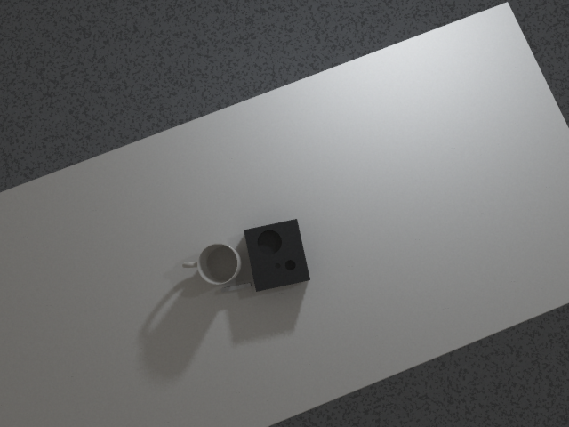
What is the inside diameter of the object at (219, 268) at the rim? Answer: 7.6 cm.
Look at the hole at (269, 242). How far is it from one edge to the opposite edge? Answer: 4.9 cm.
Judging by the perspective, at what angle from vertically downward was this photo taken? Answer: 7 degrees.
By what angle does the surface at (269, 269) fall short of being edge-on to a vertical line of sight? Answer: 90 degrees.
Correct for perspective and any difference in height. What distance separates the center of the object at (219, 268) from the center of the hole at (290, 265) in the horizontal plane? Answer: 14.0 cm.
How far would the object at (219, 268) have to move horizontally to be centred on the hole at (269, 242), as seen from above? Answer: 10.7 cm.
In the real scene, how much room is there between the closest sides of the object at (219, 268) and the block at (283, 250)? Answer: 2.0 cm.
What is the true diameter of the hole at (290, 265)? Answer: 2.1 cm.
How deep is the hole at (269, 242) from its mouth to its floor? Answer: 1.7 cm.
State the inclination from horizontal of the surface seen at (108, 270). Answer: 0 degrees.
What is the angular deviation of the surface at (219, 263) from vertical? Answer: 90 degrees.
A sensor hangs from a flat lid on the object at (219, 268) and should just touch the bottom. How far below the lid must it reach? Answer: 8.1 cm.
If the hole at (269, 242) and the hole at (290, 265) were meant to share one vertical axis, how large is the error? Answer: 6.2 cm.
